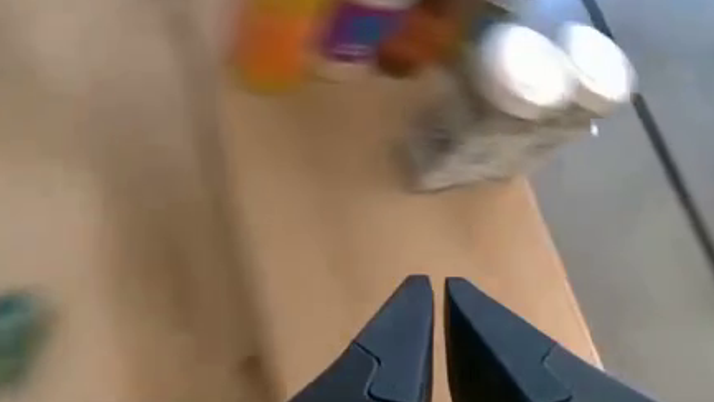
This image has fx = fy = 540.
The surface at x=284, y=78 lies at roughly 12 inches from the camera.
From the viewpoint of this photo, the surface at x=690, y=310 is 61 inches away.
The surface at x=142, y=274 has a depth from the camera of 12 inches.
The camera depth at the surface at x=94, y=302 is 11 inches.
The photo places the surface at x=66, y=206 at a depth of 12 inches.
